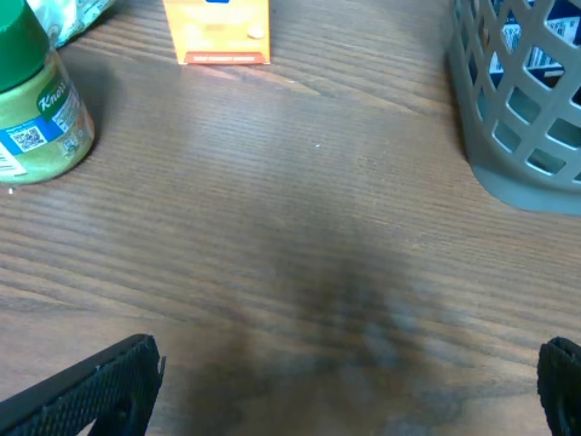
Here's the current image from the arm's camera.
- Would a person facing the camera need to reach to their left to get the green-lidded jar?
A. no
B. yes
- A.
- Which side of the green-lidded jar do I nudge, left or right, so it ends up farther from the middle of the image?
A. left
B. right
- B.
